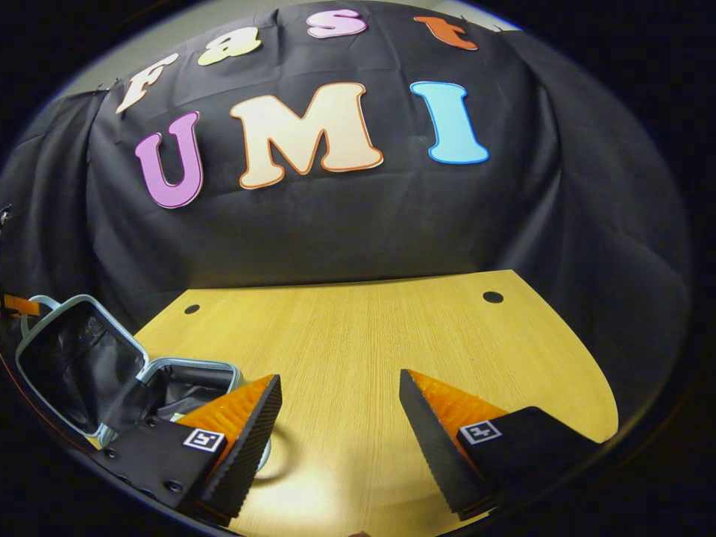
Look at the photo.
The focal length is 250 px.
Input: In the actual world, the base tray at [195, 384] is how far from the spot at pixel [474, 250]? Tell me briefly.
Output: Approximately 0.779 m.
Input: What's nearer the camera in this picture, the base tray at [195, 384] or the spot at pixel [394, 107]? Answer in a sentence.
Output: The base tray at [195, 384] is nearer the lens.
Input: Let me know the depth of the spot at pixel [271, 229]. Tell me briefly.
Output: Roughly 0.591 m from the viewpoint.
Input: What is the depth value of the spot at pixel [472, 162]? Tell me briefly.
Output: Depth: 0.519 m.
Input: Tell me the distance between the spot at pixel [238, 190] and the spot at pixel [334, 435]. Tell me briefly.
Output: Roughly 0.636 m in a straight line.
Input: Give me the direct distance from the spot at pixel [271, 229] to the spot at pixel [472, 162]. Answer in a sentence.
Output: My estimate is 0.575 m.
